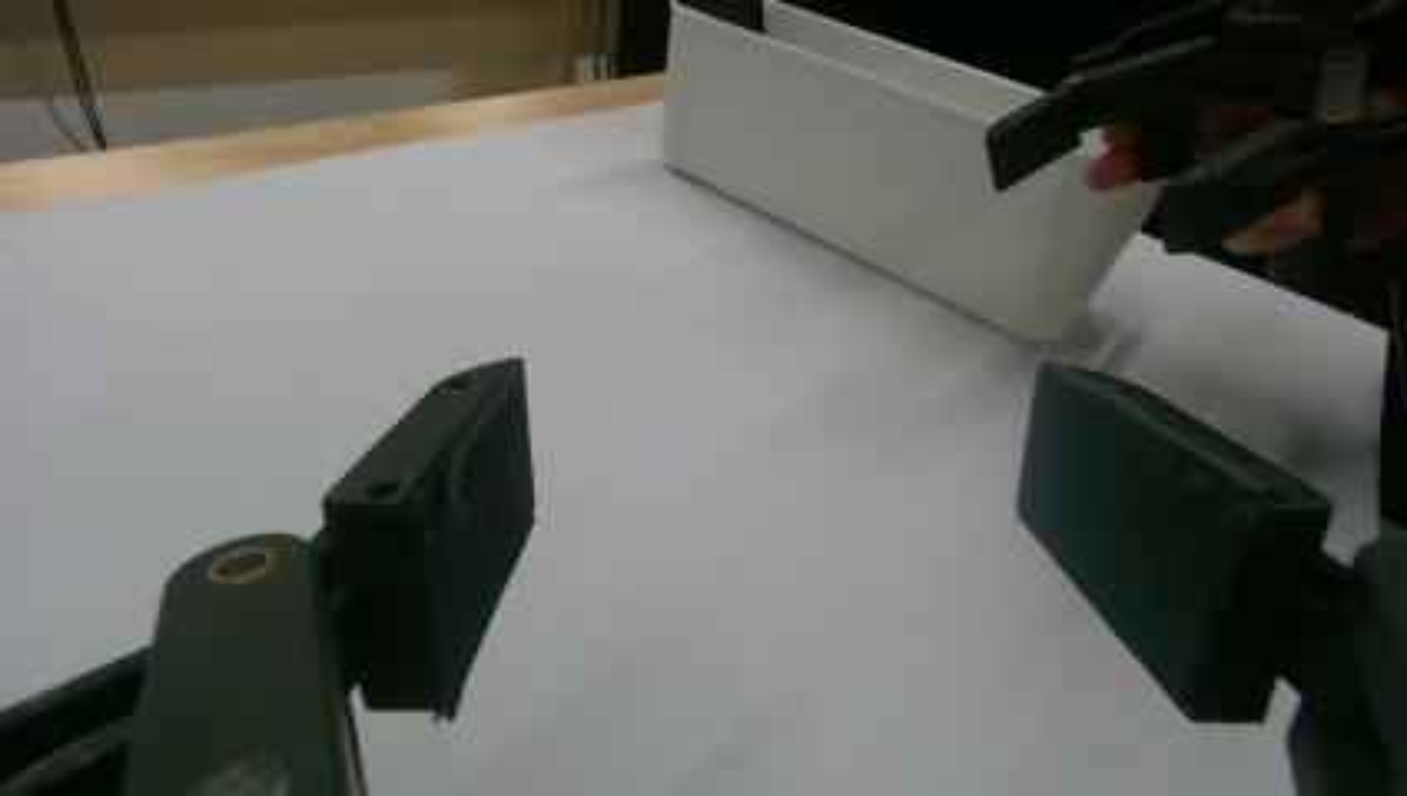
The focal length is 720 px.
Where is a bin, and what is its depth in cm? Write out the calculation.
Location: (881, 174)
Edges: (671, 40), (1115, 257)
Apparent size = √((1115 - 671)² + (257 - 40)²) = 494 px
True size ≈ 26.0 cm
Distance from the camera = focal length × true size / apparent size = 720 × 26.0 / 494 = 37.9 cm
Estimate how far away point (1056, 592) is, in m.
0.239
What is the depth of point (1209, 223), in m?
0.198
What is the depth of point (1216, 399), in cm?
35.4
